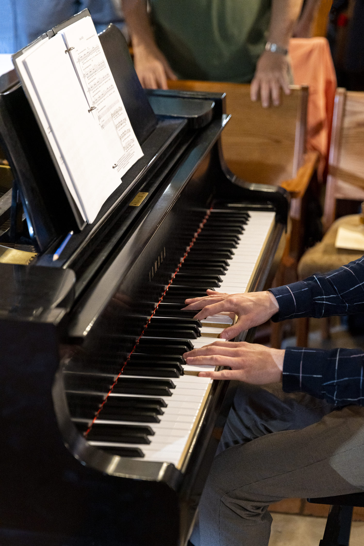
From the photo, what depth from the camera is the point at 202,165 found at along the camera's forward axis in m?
1.82

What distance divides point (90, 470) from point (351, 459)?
1.91 ft

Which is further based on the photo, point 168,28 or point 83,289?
point 168,28

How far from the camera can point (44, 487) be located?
1045 millimetres

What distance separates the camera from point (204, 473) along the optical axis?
3.69ft

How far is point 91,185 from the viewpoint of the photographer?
1.25m

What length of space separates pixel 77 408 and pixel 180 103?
4.06 feet

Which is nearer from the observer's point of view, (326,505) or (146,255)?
(146,255)

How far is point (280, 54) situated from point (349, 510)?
6.16 ft

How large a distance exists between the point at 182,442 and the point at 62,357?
0.29 m

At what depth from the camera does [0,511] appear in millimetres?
1081

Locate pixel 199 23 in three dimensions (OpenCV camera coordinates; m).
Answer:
(0.08, -1.13, 2.63)

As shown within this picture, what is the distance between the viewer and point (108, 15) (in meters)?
2.78

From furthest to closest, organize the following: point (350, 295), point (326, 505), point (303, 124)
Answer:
point (303, 124), point (326, 505), point (350, 295)

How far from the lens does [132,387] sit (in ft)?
3.87

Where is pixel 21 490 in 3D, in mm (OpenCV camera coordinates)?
(-292, 395, 1057)

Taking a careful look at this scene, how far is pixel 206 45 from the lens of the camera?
8.71 feet

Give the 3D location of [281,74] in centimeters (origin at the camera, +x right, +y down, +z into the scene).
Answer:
(42, -84, 245)

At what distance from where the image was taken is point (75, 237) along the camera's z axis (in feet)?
4.01

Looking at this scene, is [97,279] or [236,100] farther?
[236,100]

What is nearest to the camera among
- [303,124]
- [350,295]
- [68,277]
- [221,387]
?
[68,277]

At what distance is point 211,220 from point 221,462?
0.85 meters

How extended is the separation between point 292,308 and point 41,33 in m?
1.88
